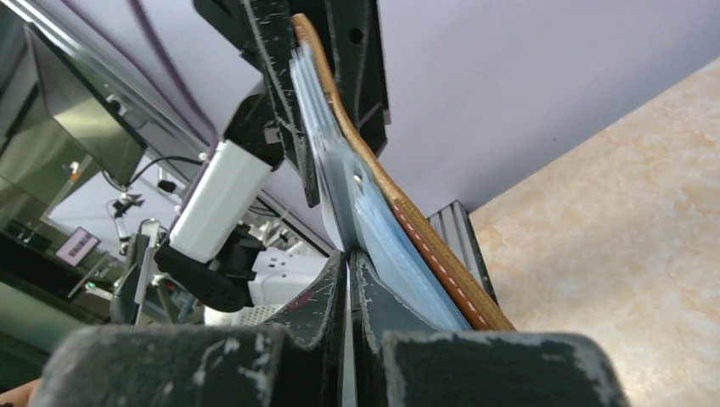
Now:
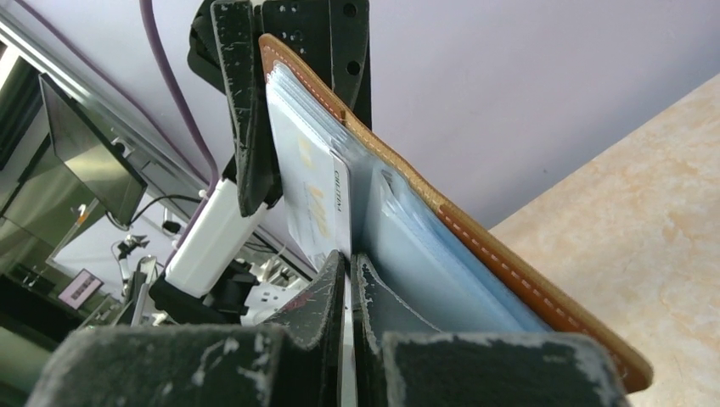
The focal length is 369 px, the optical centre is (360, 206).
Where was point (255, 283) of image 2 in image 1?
[262, 249]
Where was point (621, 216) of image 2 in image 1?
[632, 188]
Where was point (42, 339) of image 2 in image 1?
[41, 294]
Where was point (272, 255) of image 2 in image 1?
[273, 219]
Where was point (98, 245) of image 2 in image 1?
[93, 203]
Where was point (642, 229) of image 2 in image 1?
[653, 202]
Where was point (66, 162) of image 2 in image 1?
[56, 116]
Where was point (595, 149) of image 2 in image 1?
[608, 118]
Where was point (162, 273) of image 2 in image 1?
[166, 238]
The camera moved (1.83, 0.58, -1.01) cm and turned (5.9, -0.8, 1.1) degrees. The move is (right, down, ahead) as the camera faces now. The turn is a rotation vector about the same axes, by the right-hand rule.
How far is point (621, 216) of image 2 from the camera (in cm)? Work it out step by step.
Same point in image 1: (632, 188)
Lens distortion: small
Without the rotation = (632, 188) rotated by (-5.9, 0.8, -1.1) degrees = (640, 221)
Disparity in x = 640 - 621 = 19 px
Pixels from centre = 640 - 360 = 280 px
Depth = (focal length * move right - pixels from centre * move ahead) / disparity = (369 * 1.83 - 280 * (-1.01)) / 19 = (675.27 - (-282.8)) / 19 = 958.07 / 19 = 50.4 cm
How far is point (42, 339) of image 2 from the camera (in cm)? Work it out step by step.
Same point in image 1: (41, 294)
Lens distortion: small
Without the rotation = (41, 294) rotated by (-5.9, 0.8, -1.1) degrees = (42, 340)
Disparity in y = 340 - 339 = 1 px, too small to triangulate
Depth: about 377.5 cm
